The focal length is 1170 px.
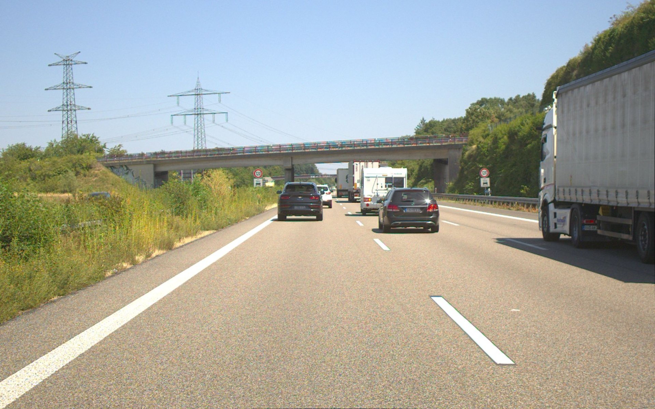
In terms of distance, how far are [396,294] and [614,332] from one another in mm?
4617

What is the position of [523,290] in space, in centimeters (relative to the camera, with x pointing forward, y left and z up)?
(1688, -286, -130)

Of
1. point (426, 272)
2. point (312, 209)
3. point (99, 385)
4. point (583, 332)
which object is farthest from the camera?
point (312, 209)

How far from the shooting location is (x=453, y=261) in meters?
23.4

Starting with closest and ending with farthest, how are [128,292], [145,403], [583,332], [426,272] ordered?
[145,403]
[583,332]
[128,292]
[426,272]

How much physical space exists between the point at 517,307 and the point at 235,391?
661 cm

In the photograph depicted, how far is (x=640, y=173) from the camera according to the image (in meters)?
23.4

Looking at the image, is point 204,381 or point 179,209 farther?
point 179,209

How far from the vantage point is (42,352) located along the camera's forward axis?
1060 cm

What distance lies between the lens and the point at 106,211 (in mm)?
25965

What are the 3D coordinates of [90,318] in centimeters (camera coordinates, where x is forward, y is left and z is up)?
(1330, 268, -134)

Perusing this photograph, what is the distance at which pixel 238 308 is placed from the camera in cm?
1433

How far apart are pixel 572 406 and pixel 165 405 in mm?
2795

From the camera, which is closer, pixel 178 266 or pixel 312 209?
pixel 178 266

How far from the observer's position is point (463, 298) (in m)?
15.7

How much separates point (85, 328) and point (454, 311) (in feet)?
14.5

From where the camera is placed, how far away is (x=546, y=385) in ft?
29.1

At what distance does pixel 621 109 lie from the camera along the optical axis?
24999mm

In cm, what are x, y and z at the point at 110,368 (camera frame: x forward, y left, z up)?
(956, 176, -137)

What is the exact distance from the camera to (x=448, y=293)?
1629cm

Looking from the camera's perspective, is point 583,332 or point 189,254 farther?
point 189,254

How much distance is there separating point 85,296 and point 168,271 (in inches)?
188

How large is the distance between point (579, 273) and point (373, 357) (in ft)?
33.6
